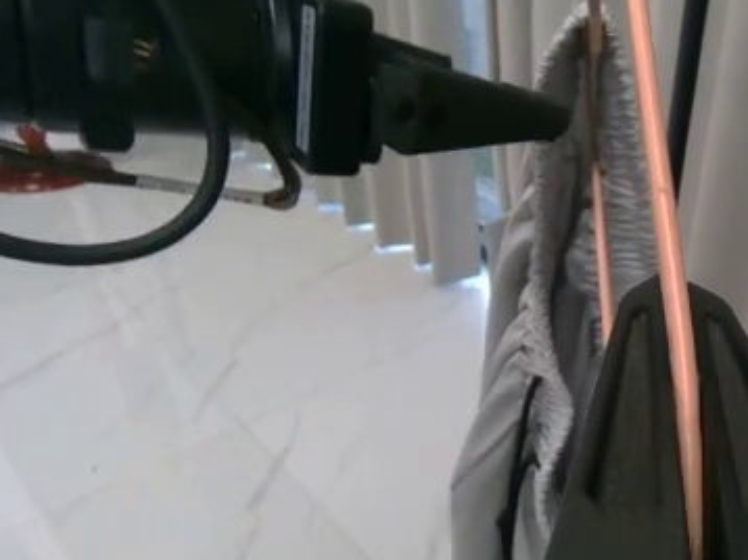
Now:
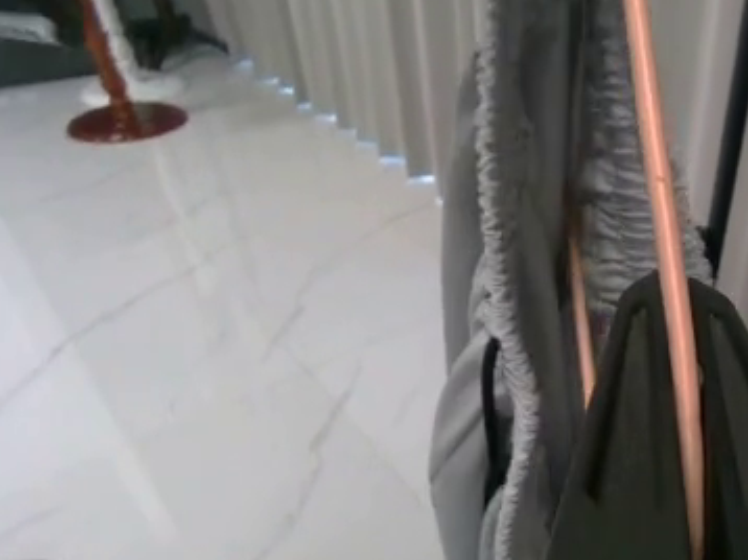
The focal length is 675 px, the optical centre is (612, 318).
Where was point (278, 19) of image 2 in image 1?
hidden
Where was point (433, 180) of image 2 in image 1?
[372, 228]
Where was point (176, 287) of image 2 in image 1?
[99, 343]
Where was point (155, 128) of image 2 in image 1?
[76, 177]
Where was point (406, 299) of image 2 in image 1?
[346, 349]
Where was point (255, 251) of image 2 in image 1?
[186, 304]
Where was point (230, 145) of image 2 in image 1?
[158, 194]
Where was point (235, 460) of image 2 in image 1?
[165, 524]
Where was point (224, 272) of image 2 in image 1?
[152, 326]
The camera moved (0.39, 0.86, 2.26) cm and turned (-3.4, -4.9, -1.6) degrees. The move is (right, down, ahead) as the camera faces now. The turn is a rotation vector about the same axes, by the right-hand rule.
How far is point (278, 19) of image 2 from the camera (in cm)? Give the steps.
In image 1: hidden, so can't triangulate
Depth by eye ≈ 274.8 cm
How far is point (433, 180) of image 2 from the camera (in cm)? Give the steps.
In image 1: (372, 228)
Lens distortion: small
Without the rotation = (372, 228) rotated by (3.4, 4.9, 1.6) degrees = (436, 184)
Parallax in y = 184 - 180 = 4 px, too small to triangulate
Depth by eye ≈ 237.0 cm
